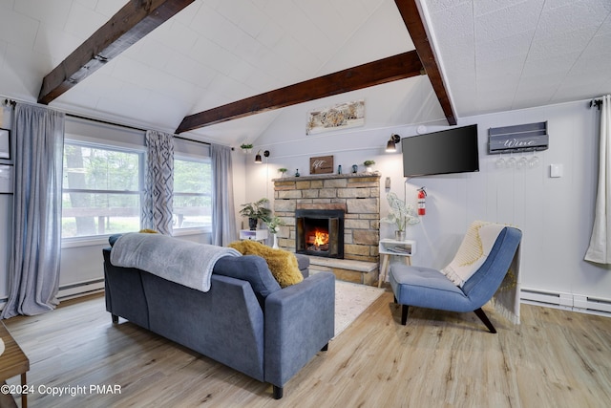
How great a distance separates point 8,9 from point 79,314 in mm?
2764

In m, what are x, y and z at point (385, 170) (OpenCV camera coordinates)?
(1.15, -0.48, 4.03)

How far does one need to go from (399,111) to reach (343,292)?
2584mm

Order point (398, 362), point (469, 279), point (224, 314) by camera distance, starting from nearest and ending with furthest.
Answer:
point (224, 314)
point (398, 362)
point (469, 279)

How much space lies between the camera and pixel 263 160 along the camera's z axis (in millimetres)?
5336

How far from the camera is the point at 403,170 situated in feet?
12.5

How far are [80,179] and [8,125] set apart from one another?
82 cm

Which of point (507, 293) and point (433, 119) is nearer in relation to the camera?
point (507, 293)

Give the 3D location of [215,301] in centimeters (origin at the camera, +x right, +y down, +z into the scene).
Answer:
(-55, 60, 170)

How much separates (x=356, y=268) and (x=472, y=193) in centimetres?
174

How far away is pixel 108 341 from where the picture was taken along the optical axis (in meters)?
2.25

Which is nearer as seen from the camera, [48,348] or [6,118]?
[48,348]

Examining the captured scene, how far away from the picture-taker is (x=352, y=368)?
1.91 m

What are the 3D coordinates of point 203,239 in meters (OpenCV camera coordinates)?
(-1.78, 0.62, 4.86)

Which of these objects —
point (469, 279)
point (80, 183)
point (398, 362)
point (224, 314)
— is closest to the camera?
point (224, 314)

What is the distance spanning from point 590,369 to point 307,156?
155 inches

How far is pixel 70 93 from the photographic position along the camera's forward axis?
123 inches

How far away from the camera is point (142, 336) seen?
233 centimetres

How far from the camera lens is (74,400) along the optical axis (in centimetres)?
159

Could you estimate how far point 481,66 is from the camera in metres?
2.13

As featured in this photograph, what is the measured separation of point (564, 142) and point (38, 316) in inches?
225

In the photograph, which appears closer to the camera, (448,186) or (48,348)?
(48,348)

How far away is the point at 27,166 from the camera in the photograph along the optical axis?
288cm
